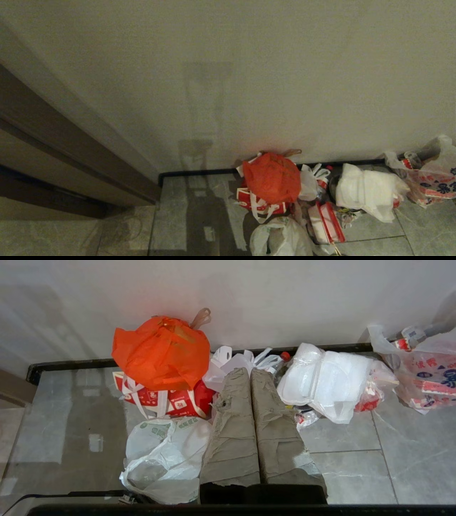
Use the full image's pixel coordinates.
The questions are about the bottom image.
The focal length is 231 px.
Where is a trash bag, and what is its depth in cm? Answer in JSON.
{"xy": [160, 453], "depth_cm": 55.1}
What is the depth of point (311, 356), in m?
0.70
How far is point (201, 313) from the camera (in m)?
0.62
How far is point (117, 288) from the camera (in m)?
0.55
